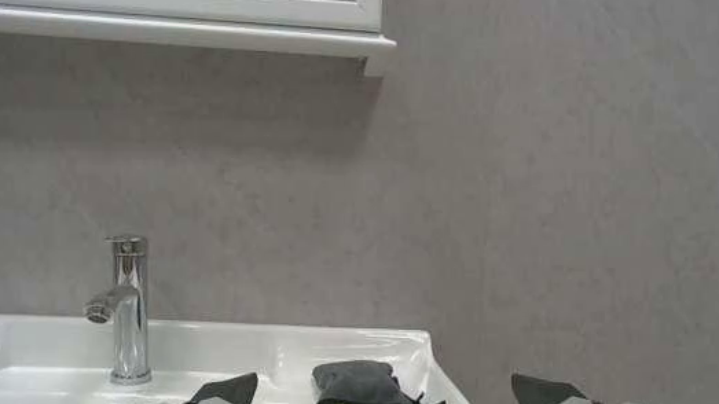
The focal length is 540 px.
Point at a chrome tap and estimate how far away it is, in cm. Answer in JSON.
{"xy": [128, 270], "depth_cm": 65.5}
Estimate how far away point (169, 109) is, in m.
0.730
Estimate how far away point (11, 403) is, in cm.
62.6
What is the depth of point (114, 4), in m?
0.612
